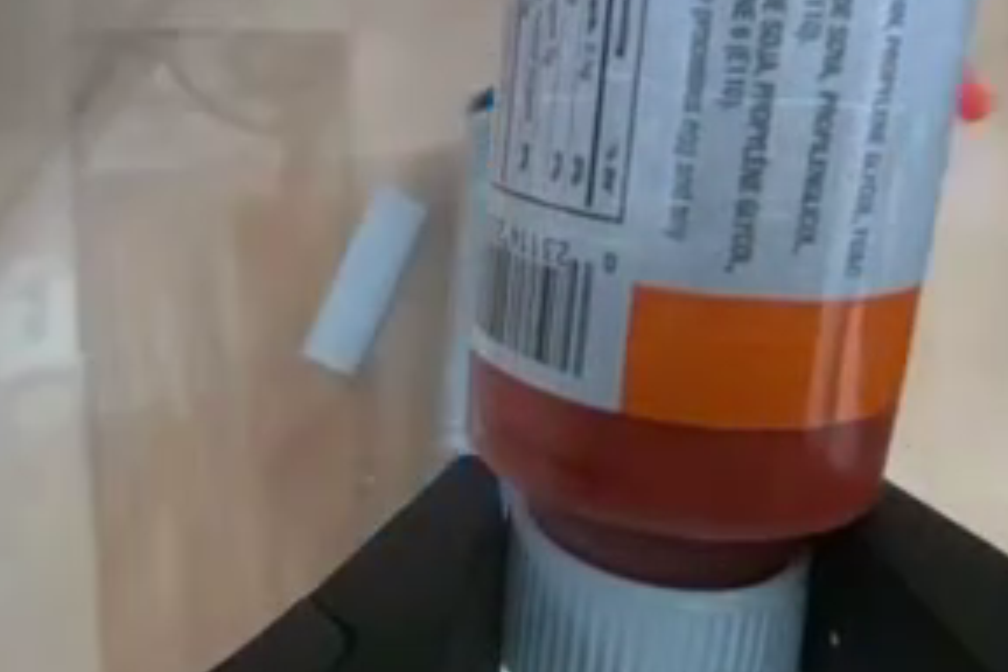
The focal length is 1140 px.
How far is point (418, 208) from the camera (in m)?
0.208
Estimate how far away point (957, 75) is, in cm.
8.5
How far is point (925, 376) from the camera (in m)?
0.253
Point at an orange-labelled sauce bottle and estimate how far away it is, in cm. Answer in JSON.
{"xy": [736, 82], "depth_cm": 7.8}
